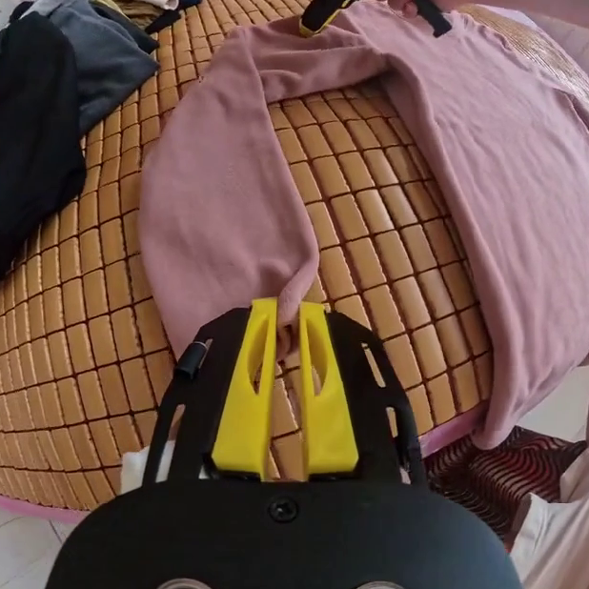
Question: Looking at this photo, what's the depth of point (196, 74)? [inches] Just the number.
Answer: 9.6

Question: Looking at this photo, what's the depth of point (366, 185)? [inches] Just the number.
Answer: 9.0

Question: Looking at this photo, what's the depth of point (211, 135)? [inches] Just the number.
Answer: 7.9

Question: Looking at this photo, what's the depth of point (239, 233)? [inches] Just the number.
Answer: 7.7

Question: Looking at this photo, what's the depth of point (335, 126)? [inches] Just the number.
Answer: 9.5

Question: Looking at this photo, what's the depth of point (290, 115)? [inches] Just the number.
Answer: 9.5

